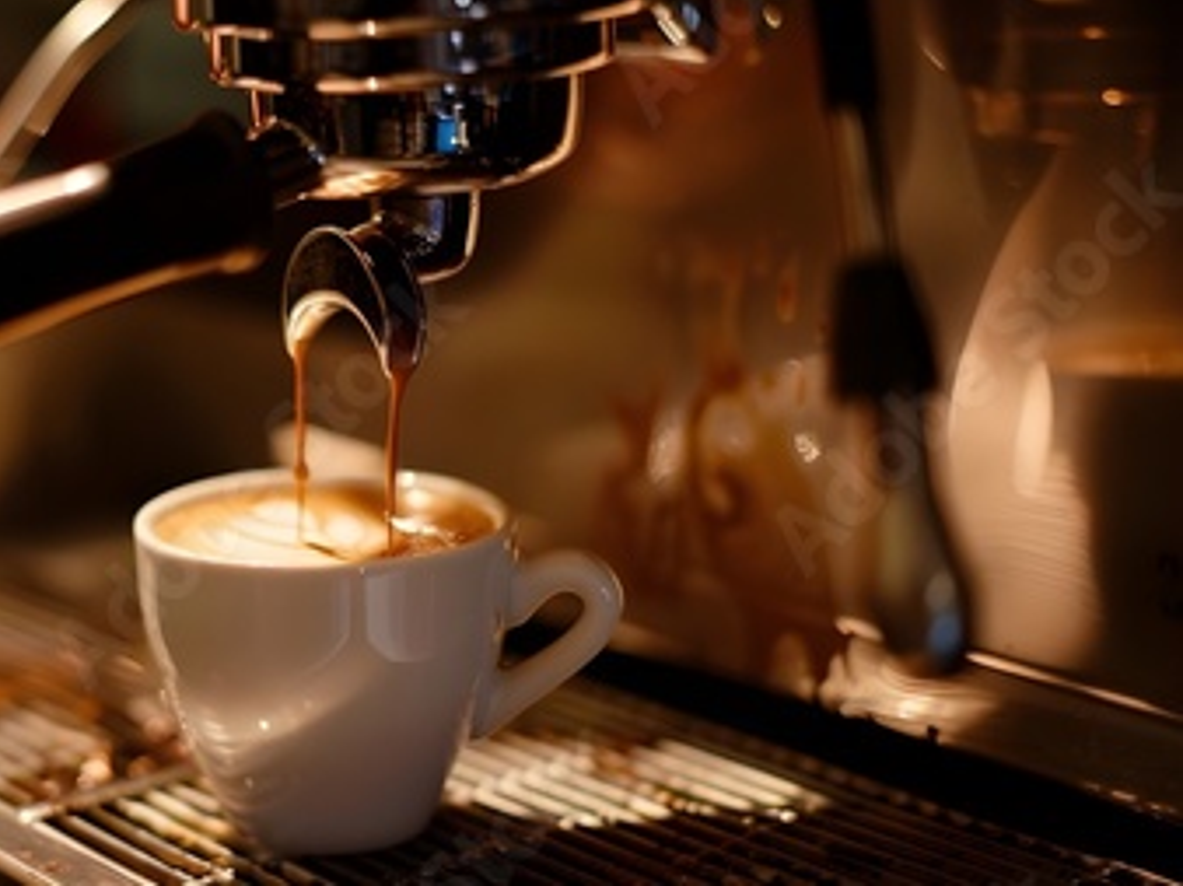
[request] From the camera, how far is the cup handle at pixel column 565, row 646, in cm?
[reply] Around 65.1 centimetres.
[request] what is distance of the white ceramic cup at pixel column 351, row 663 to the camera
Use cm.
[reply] Around 62.4 centimetres.
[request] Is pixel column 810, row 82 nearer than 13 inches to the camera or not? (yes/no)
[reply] No.
